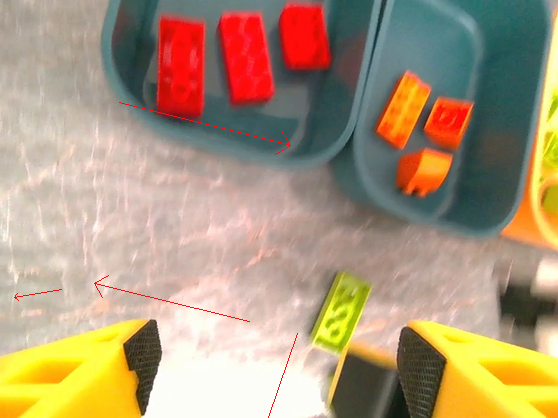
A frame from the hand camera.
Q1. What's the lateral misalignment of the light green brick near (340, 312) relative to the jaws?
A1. 5.2 cm right

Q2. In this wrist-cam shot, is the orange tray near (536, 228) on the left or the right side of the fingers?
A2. Right

